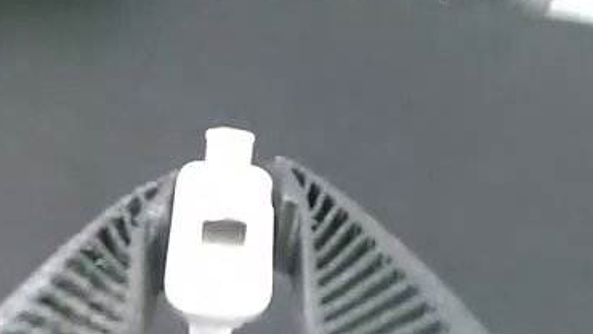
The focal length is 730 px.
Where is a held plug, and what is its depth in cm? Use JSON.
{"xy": [213, 249], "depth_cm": 11.9}
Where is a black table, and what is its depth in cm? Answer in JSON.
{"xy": [574, 185], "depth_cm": 33.7}
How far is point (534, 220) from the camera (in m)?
0.320
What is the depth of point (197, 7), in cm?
39.1
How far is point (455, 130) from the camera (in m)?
0.351
